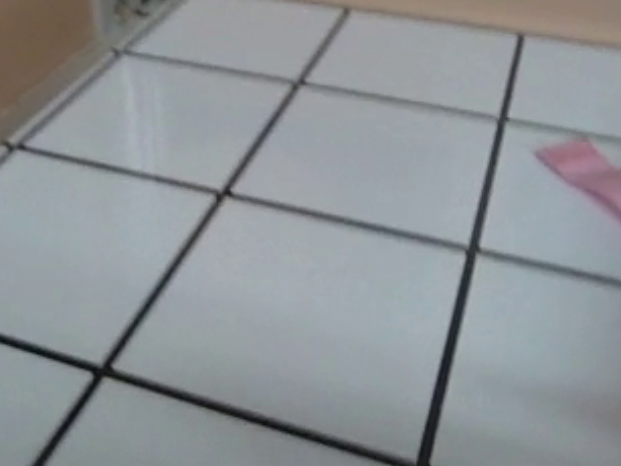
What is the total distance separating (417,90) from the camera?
0.402 meters

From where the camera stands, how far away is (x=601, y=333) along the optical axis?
27.4cm

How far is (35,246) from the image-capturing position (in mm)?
293

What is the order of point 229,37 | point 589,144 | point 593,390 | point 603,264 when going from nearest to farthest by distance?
point 593,390 < point 603,264 < point 589,144 < point 229,37

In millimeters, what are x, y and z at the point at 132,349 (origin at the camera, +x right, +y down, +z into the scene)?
(-58, 37, 257)

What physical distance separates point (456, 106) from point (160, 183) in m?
0.151

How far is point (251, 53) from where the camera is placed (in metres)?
0.427

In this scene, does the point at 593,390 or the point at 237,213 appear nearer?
the point at 593,390

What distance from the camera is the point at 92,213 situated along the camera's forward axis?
31.1 cm

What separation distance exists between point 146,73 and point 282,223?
14.3 cm

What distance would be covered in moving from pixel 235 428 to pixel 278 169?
5.33 inches

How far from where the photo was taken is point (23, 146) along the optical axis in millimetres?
348

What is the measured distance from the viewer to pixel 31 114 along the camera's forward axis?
369 mm

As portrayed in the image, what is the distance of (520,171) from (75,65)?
9.04 inches

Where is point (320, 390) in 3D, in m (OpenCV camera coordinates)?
(0.003, 0.047, 0.248)

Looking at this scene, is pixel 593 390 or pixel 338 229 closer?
pixel 593 390

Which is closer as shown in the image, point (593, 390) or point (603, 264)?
point (593, 390)

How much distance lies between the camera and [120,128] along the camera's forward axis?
0.362 meters

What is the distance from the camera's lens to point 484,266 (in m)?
0.298

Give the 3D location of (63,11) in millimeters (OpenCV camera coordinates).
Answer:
(-147, -132, 458)

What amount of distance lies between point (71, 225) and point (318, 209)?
0.318ft

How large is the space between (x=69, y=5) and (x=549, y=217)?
30.6 centimetres

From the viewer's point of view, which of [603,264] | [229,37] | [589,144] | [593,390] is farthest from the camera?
[229,37]
